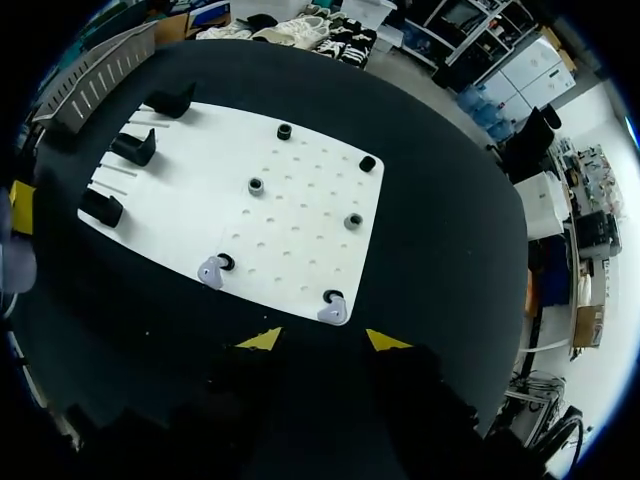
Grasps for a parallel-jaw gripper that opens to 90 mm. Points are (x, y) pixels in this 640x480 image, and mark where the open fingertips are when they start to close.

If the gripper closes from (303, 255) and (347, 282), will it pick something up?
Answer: No

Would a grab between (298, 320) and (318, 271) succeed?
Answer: No

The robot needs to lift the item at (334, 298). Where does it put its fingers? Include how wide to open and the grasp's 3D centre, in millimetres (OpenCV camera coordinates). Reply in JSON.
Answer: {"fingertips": [[307, 294], [351, 316]], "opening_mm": 38, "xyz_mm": [4, 40, 149]}

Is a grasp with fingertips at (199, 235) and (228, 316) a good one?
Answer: Yes

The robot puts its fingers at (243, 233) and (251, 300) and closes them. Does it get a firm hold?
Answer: No

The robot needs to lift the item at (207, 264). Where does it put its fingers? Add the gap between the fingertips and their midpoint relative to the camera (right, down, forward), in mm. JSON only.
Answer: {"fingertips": [[196, 263], [246, 277]], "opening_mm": 38, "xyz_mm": [-70, 13, 131]}

